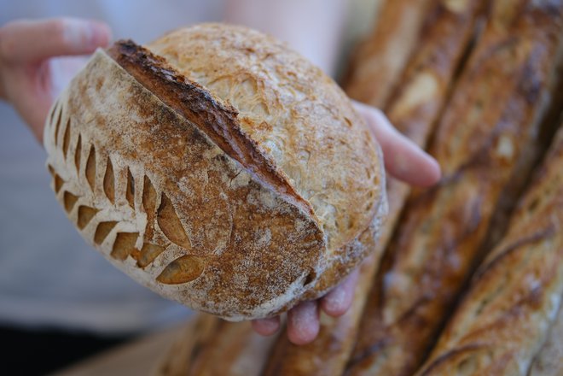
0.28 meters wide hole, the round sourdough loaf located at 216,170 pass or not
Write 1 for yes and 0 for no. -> 1
